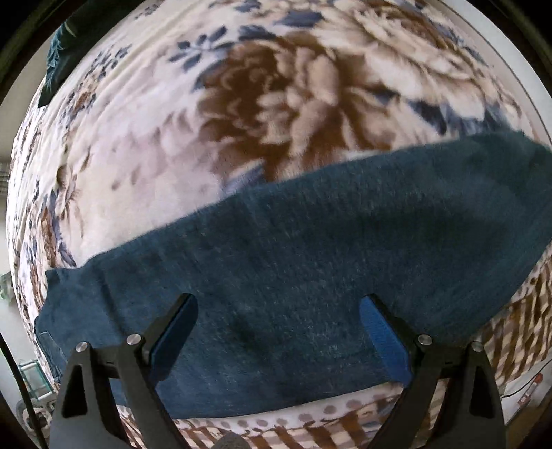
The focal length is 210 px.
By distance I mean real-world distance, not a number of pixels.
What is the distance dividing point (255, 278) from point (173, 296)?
7.6cm

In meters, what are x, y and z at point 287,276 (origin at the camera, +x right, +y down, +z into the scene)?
(0.007, 0.033, 0.158)

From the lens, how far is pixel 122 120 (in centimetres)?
20.3

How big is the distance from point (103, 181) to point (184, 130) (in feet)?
0.428

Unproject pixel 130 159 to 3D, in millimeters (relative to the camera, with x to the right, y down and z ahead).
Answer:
(-177, -88, 198)

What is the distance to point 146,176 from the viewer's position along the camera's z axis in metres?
0.197

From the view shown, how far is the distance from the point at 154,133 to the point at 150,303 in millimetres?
188

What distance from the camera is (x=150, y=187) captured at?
196mm

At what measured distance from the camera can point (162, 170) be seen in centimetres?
19.7

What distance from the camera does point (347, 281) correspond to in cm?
15.3

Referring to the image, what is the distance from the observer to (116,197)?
19.6cm

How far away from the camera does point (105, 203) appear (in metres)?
0.197

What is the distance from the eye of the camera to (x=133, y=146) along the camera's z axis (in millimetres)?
199

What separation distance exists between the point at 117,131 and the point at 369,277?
341mm

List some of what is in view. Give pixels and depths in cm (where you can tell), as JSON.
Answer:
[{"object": "dark teal pants", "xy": [293, 269], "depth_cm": 15.7}, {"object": "floral blanket", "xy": [242, 104]}]
